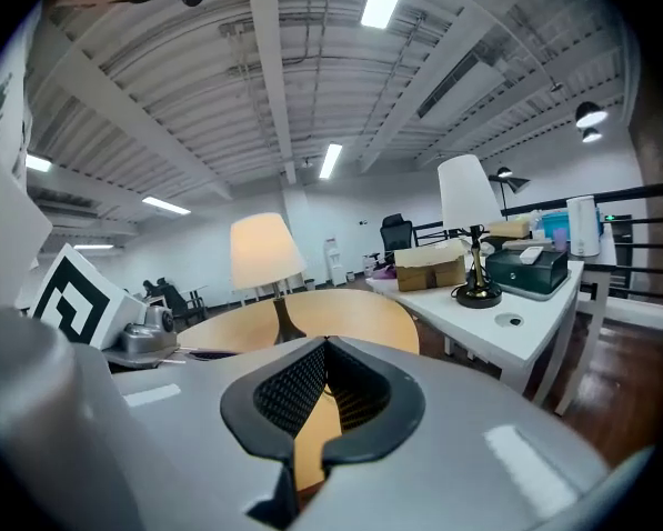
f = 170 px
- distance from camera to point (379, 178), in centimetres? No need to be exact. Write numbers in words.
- four hundred nine centimetres
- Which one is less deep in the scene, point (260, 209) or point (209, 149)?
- point (209, 149)
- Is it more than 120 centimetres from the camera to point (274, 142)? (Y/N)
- Y
